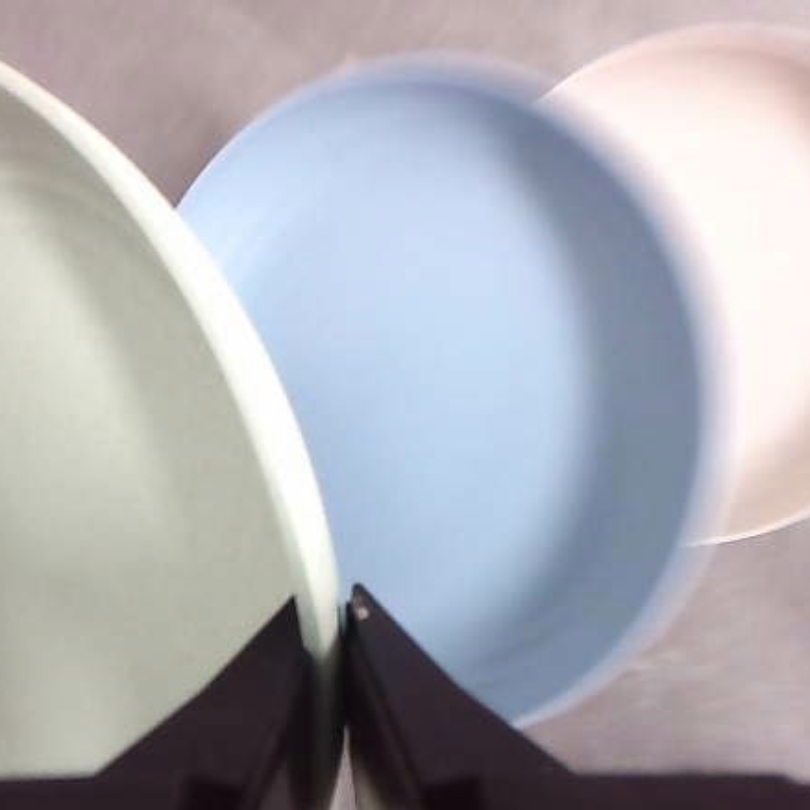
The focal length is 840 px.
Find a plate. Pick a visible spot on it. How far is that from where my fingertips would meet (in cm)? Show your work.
Where the fingertips would meet: at (330, 615), depth ≈ 13.3 cm
Plate: at (461, 291), depth ≈ 26.0 cm
Ahead = object depth - fingertip depth = 26.0 - 13.3 = 12.7 cm
Right of the fingertips ≈ 4.1 cm
Down from the fingertips ≈ -7.5 cm
Straight-line distance = √(ahead² + right² + down²) = √(12.7² + 4.1² + (-7.5)²) = 15.3 cm
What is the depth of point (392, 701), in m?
0.092
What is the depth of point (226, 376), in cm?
10.1
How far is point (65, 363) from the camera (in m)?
0.160
